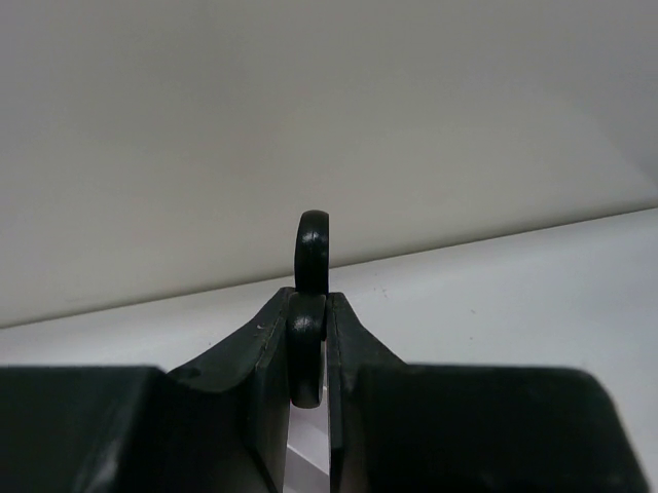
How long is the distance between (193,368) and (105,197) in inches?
10.26

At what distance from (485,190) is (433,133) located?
5.10 inches

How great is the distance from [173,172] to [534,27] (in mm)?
283

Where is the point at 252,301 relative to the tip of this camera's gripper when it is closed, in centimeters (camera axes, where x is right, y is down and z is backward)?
(-7.0, 3.4, -26.6)

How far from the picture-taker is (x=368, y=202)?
1.278 ft

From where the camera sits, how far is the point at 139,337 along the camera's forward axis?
1.235ft

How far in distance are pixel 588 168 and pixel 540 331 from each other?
201mm

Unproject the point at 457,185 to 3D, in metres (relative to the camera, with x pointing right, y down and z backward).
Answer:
(0.136, -0.069, -0.413)

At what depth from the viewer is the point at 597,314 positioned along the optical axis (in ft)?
1.519

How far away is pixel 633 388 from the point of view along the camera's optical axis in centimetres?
41.0

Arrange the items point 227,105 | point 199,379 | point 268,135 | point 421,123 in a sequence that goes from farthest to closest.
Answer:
point 421,123 → point 268,135 → point 227,105 → point 199,379

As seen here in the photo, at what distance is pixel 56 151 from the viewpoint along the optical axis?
25.2 cm

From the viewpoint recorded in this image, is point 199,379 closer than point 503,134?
Yes

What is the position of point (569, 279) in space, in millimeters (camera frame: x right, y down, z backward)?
(301, 34, -491)

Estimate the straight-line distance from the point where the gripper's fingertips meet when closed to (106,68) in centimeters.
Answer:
18.3

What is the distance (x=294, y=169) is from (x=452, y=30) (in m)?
0.151

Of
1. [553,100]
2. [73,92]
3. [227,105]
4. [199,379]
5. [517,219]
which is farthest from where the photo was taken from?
[517,219]

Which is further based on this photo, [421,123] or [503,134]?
[503,134]

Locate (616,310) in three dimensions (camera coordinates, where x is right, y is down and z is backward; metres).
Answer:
(0.345, 0.069, -0.471)

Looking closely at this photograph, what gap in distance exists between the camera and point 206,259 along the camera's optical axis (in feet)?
1.250

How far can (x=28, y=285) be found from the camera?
13.18 inches

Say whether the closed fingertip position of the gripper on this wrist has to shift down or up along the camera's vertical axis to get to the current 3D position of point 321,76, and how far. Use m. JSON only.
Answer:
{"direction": "up", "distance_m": 0.135}

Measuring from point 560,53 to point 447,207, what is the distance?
0.568ft

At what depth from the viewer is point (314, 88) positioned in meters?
0.274

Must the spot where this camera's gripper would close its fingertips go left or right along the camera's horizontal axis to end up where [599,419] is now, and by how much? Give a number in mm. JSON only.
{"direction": "right", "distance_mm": 27}

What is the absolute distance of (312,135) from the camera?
1.000 ft

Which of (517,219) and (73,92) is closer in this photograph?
(73,92)
